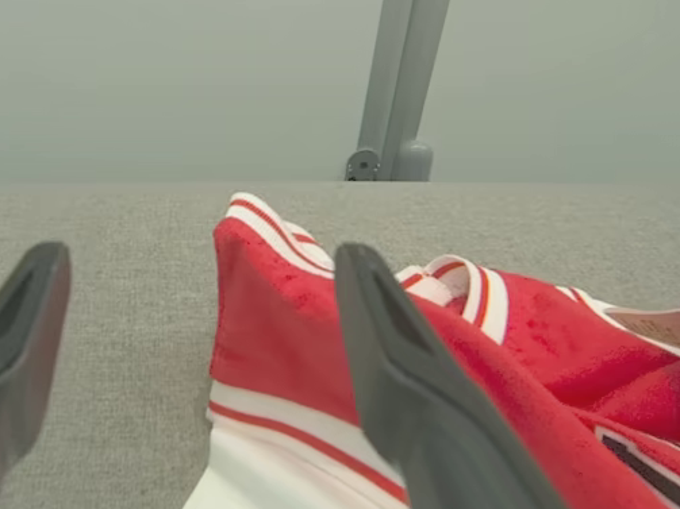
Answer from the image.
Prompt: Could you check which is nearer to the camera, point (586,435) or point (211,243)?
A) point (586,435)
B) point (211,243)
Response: A)

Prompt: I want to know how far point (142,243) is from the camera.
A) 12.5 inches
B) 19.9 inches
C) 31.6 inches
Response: A)

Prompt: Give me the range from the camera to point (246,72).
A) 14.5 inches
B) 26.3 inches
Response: B)

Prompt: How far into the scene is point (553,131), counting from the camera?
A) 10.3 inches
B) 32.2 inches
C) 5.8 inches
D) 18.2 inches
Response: B)

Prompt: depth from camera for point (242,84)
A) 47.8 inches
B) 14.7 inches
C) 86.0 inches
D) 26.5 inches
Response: D)

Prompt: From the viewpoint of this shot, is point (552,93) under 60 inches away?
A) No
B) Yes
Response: B)

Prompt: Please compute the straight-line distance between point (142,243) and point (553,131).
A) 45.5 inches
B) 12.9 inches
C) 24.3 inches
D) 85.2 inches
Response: C)

